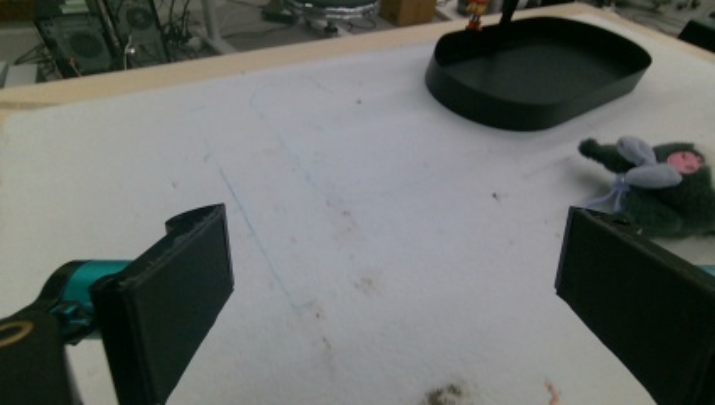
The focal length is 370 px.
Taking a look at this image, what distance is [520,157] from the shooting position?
0.315 metres

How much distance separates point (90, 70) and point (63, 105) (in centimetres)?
113.6

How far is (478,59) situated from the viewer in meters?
0.439

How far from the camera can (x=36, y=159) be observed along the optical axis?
259 millimetres

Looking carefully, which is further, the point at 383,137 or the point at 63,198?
the point at 383,137

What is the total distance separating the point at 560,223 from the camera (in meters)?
0.264

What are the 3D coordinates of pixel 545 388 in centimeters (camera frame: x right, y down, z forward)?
(9.4, 9.3, 18.2)

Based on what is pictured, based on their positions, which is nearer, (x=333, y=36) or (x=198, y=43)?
(x=333, y=36)

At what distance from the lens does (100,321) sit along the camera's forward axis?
5.7cm

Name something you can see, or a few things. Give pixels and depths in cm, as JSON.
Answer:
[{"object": "tray", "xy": [540, 76], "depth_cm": 42.7}]

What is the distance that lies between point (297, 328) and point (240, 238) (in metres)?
0.070

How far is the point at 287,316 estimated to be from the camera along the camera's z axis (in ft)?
0.645

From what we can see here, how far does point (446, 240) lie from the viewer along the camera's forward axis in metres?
0.243

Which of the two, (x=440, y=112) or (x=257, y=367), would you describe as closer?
(x=257, y=367)

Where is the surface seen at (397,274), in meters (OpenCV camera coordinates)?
(0.024, 0.043, 0.221)

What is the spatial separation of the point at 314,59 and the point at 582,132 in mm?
285

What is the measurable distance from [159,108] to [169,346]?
303 mm

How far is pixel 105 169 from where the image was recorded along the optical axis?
10.18 inches
